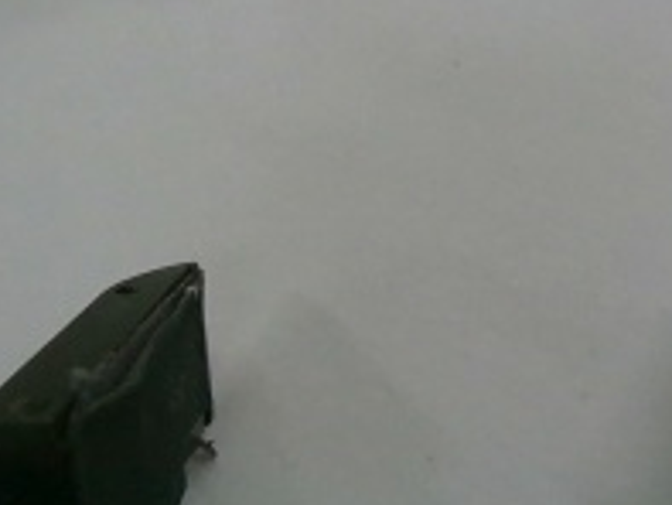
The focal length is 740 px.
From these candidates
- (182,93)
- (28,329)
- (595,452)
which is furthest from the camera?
(182,93)

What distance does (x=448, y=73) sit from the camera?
0.16 m

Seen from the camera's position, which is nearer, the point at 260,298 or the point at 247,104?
the point at 260,298

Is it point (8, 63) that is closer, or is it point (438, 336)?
point (438, 336)

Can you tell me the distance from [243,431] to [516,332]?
0.05 metres

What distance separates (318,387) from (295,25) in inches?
3.27

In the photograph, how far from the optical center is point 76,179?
0.502 feet

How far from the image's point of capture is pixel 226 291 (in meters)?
0.14

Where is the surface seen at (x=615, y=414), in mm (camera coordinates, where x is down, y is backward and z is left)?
(28, -121, -48)

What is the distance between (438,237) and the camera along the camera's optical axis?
5.49 inches

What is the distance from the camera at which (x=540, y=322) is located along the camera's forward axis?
13.0cm

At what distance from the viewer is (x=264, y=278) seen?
13.9 cm

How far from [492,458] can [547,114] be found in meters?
0.07

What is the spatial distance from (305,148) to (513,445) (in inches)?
2.78

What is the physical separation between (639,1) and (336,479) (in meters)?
0.12

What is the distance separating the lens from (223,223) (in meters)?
0.14

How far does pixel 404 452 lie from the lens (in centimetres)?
12.2

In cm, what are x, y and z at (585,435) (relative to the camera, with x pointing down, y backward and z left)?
(3.1, -12.0, -4.2)

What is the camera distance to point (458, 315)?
132 mm

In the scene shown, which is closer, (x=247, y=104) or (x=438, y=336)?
(x=438, y=336)

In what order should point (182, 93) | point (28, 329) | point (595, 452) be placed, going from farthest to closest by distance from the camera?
point (182, 93), point (28, 329), point (595, 452)

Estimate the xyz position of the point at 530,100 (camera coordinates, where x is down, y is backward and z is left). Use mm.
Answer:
(-32, -152, -41)

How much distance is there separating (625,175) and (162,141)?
9.3 centimetres
